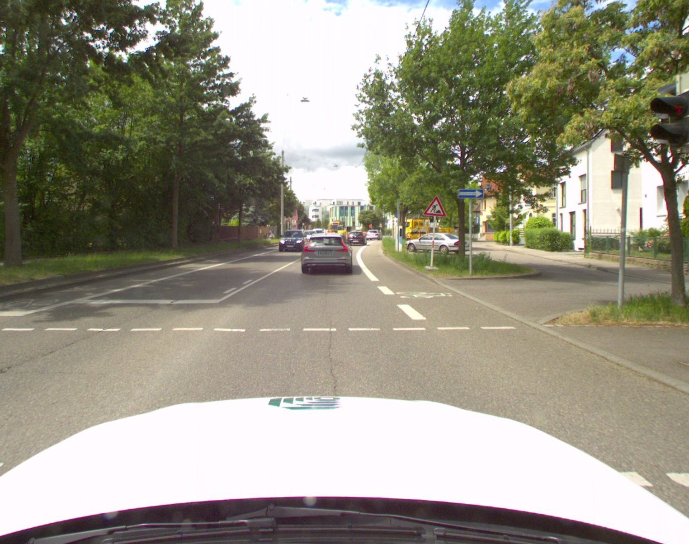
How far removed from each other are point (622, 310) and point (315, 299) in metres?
5.59

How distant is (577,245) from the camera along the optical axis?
38.6 metres

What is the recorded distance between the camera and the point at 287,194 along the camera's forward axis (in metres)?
65.6

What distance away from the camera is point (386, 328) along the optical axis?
23.4 feet

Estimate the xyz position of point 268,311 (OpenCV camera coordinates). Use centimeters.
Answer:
(-152, 76, 849)

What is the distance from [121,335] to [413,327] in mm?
4525

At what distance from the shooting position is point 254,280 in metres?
13.6

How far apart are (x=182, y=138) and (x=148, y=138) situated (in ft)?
5.77

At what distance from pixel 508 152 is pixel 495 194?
9.17 ft

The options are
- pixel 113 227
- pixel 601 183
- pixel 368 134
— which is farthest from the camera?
pixel 601 183

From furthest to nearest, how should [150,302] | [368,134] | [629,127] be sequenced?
1. [368,134]
2. [150,302]
3. [629,127]

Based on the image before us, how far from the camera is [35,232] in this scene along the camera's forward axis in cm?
1945

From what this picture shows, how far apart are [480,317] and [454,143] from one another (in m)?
8.63

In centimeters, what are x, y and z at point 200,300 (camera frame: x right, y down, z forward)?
(-334, 63, 980)

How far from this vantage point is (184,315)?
8.00 meters

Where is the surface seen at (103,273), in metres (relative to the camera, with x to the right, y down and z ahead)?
(-8.19, 0.07, 14.10)

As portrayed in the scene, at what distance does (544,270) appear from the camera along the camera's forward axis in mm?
18602

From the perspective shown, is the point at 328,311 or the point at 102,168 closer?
the point at 328,311

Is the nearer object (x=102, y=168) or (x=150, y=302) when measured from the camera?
(x=150, y=302)

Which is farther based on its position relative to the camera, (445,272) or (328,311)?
(445,272)

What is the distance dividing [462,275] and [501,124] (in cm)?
487

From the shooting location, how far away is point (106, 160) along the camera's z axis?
21340mm

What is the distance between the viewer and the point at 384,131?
52.9 ft
